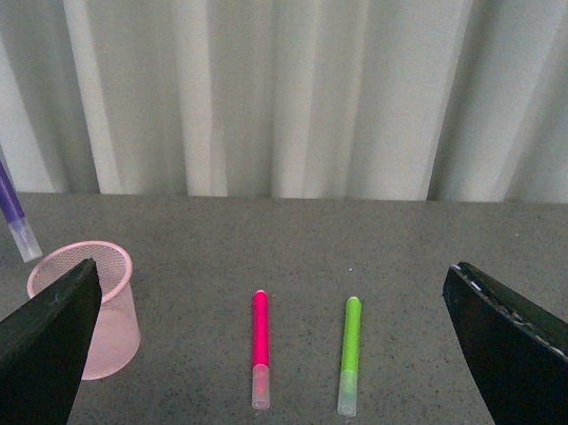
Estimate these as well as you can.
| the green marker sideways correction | 9.1 centimetres to the right |
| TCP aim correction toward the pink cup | 11.2 centimetres to the left / 24.5 centimetres down |
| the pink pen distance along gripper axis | 18.1 centimetres |
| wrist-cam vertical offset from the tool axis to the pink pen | 27.5 centimetres down |
